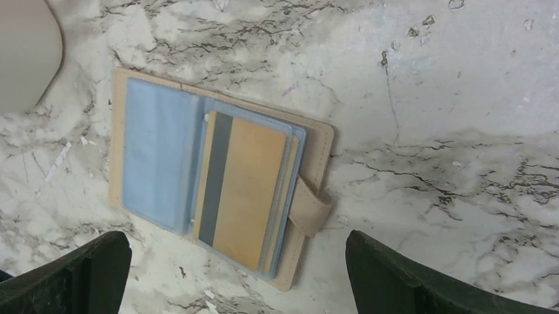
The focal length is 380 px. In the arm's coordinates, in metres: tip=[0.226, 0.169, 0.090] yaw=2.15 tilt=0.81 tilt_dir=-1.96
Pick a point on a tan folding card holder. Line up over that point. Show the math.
Tan folding card holder: pixel (309, 206)
Going straight down, the gripper lands at: (302, 201)
Gap right in the image ≈ 0.005 m
Gap up in the image ≈ -0.002 m
Image right, in the arm's axes = (cos(yaw), sin(yaw)) = (cos(2.15), sin(2.15)) = (-0.547, 0.837)
Image up, in the arm's axes = (-sin(yaw), cos(yaw)) = (-0.837, -0.547)
Move = gap right · image right + gap up · image up = 0.005 · (-0.547, 0.837) + (-0.002) · (-0.837, -0.547) = (-0.001, 0.005) m
Goal = tip + move = (0.226, 0.169) + (-0.001, 0.005) = (0.225, 0.174) m
Length of the move = √((-0.001)² + 0.005²) = 0.005 m
Already lined up (within 0.02 m)? 0.005 < 0.02, so yes
